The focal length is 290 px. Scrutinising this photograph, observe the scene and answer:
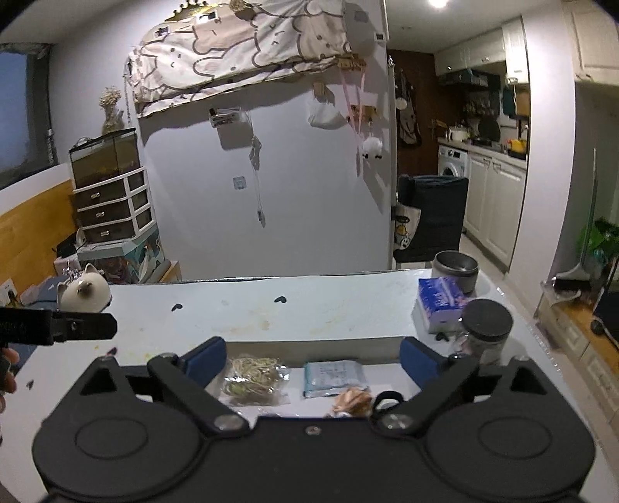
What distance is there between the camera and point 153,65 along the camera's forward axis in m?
0.876

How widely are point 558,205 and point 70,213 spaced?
2741mm

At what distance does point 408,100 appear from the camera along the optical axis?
2693 mm

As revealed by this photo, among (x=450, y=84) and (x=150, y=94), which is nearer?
(x=150, y=94)

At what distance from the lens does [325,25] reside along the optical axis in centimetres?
81.4

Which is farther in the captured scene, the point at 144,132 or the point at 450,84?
the point at 450,84

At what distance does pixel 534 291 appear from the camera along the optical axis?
4.882ft

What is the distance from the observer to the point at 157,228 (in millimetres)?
1290

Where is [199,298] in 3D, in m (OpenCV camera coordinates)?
(-0.281, 0.073, 0.662)

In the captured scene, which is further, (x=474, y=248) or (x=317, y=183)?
(x=474, y=248)

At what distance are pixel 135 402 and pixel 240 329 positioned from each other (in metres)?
0.520

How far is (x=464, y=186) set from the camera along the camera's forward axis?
1.235 m

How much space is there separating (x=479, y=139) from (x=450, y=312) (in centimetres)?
249.3

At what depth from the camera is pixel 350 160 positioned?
3.759ft

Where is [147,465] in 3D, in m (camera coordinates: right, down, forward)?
(-0.033, 0.039, 0.040)

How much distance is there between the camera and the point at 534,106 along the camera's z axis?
1164mm

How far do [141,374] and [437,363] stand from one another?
0.356ft
